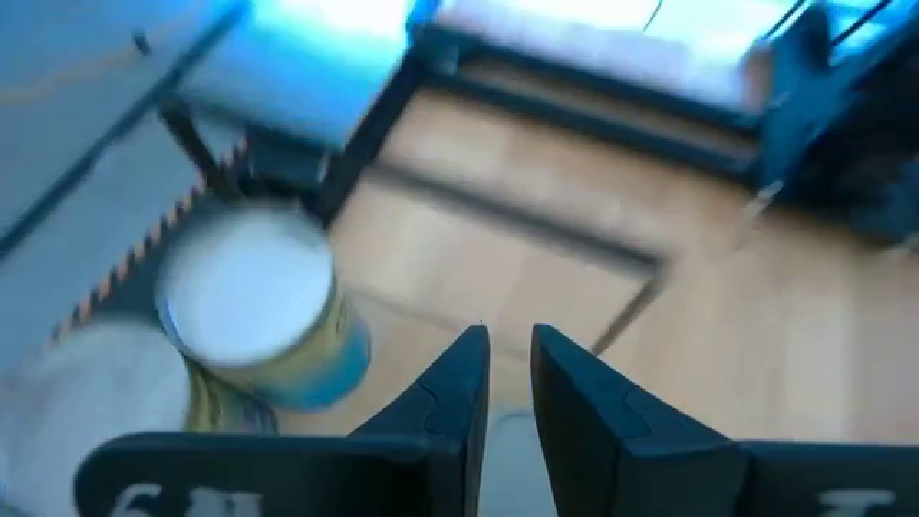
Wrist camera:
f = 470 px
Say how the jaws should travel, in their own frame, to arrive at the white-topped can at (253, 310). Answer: Left by 8.9 cm; down by 2.1 cm; forward by 6.0 cm.
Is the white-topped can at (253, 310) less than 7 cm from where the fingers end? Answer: No.
